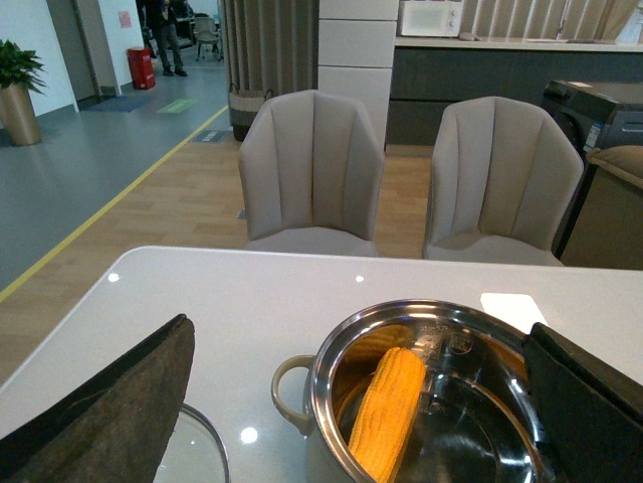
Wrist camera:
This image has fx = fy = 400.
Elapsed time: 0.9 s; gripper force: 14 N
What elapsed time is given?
The elapsed time given is 0.9 s.
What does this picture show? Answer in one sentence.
A yellow corn cob rests in a shiny metal pot on a white table, with two grey chairs behind it and dark gripper fingers at the sides of the view.
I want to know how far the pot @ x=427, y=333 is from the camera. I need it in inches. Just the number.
17.2
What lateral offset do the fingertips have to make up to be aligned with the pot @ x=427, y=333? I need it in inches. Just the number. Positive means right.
+4.3
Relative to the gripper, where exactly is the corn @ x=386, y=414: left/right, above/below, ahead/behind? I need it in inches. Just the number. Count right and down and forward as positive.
+2.1, +10.0, +6.7
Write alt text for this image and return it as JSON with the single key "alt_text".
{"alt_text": "Corn cob in a steel pot on a white table, with two grey upholstered chairs and an indoor room behind"}
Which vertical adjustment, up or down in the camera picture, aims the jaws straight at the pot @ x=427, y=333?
down
